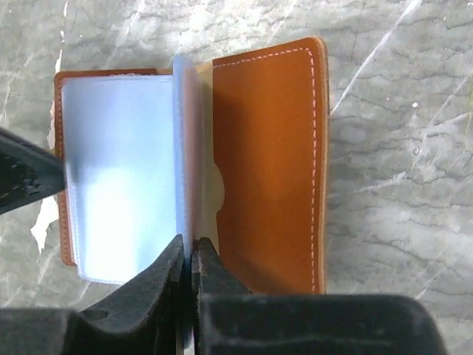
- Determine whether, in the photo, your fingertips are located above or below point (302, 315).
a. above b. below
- a.
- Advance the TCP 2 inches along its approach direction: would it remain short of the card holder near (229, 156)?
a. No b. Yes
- a.
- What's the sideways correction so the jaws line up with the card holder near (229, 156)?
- right: 0.011 meters
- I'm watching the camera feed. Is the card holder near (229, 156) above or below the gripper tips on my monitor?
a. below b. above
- b.
